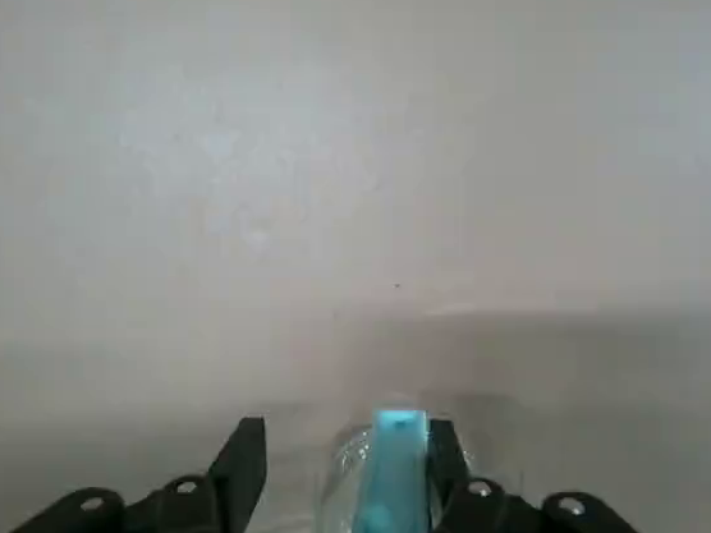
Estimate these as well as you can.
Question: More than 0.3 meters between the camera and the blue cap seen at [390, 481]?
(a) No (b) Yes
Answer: (a) No

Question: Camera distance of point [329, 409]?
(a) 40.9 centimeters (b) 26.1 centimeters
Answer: (b) 26.1 centimeters

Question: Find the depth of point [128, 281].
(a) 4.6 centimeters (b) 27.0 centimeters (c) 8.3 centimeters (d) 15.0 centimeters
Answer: (b) 27.0 centimeters

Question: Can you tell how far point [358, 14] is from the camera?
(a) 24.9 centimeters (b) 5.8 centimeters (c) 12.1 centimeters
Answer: (a) 24.9 centimeters

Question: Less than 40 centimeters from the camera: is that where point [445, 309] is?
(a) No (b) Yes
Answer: (b) Yes

